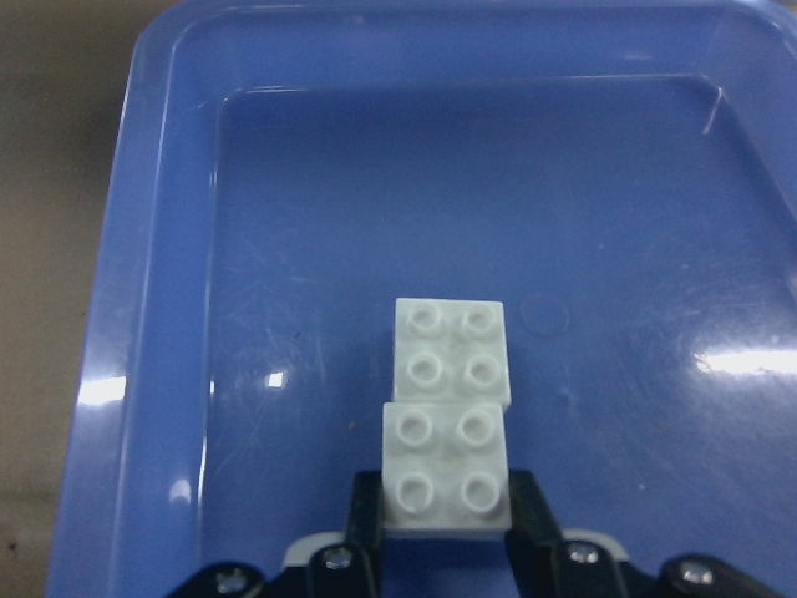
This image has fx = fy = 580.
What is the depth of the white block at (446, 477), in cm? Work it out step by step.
Physical span ≈ 3.2 cm
Opposite edges: (446, 404), (446, 537)
Apparent span = 537 − 404 = 133 px
Distance from the camera = focal length × physical span / apparent span = 580 × 3.2 / 133 = 14.0 cm
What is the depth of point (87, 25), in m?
0.26
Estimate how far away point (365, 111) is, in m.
0.24
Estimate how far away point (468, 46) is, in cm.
24.1
